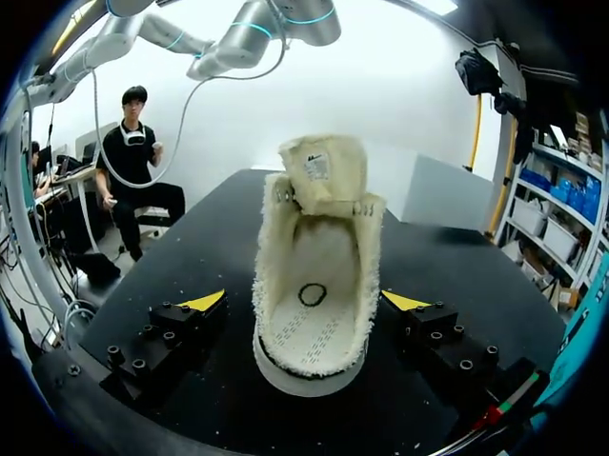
1. Relative to the camera, is point (x=223, y=249) farther off than the shoe @ (x=318, y=274)? Write 1 for yes and 0 for no.
1
2. Report the depth value at point (x=375, y=360). Use centimetres.
12.1 centimeters.
3. Give the range difference of point (x=380, y=118) relative to point (x=407, y=232). Use centimetres.
91.6 centimeters.
4. how far away is point (x=223, y=97) from the camera in this shot
Use centimetres.
114.6 centimeters.
5. Checking: how far is point (x=416, y=75) from my camera right now (centimetres)?
103.4 centimeters.
6. How far away from the viewer does point (x=343, y=263) sit (centimetres)?
21.8 centimeters.
7. what's the real distance the shoe @ (x=318, y=274) to point (x=223, y=97)
Use centimetres.
149.4 centimeters.
